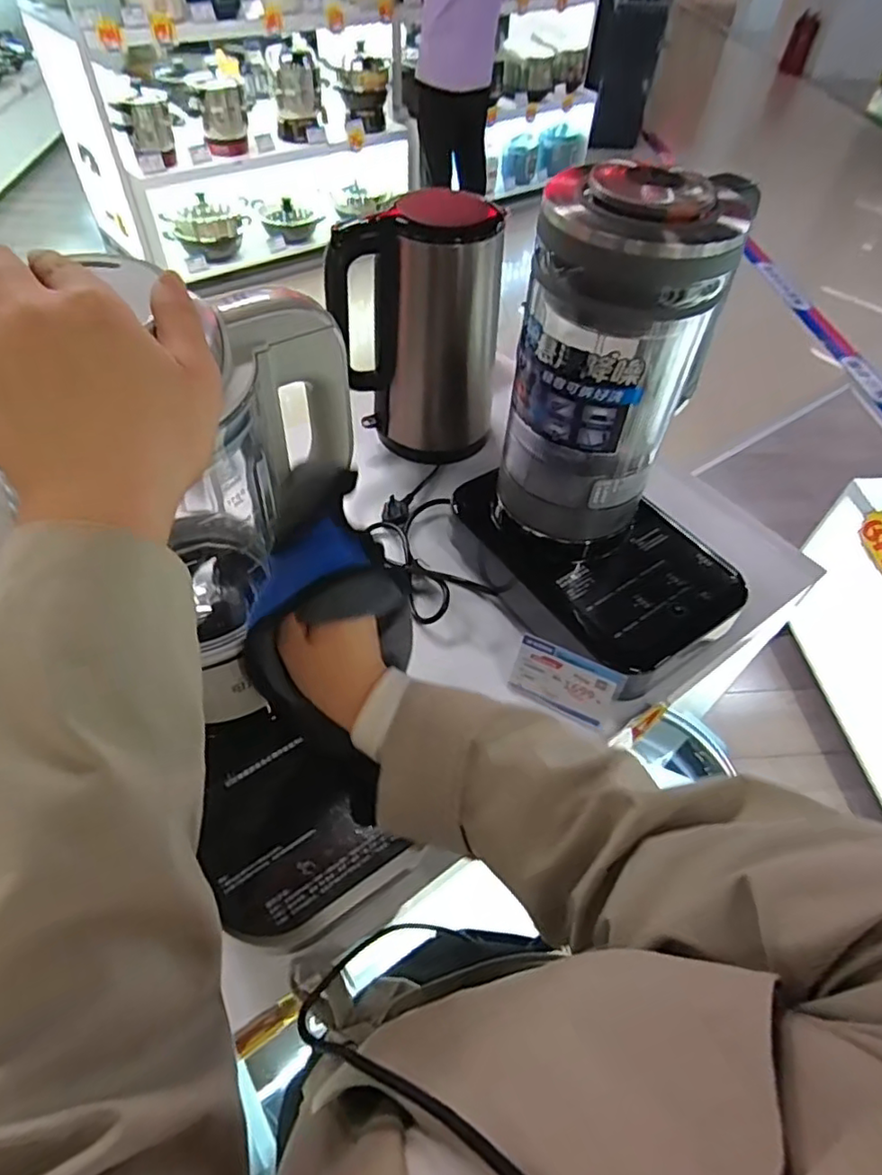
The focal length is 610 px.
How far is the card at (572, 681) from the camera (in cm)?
58.4
